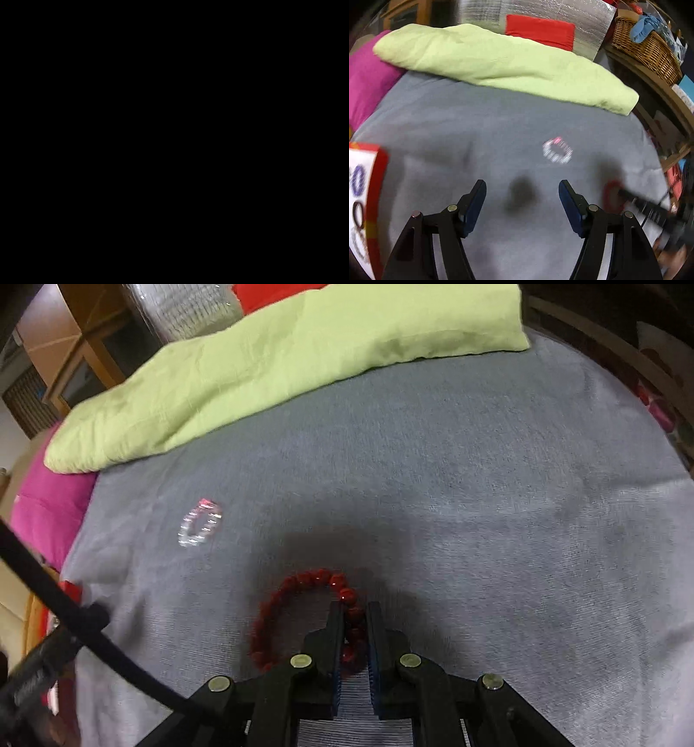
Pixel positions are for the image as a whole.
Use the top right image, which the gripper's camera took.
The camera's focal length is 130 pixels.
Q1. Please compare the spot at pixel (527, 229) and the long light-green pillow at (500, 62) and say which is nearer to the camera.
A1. The spot at pixel (527, 229).

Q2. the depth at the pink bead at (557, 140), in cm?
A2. 22.0 cm.

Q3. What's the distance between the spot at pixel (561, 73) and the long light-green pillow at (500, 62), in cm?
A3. 16.2 cm.

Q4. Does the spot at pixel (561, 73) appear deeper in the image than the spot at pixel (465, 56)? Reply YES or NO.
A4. YES.

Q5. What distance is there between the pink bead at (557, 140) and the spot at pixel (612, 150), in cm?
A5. 14.3 cm.

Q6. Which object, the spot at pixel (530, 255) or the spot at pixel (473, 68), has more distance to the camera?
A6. The spot at pixel (473, 68).

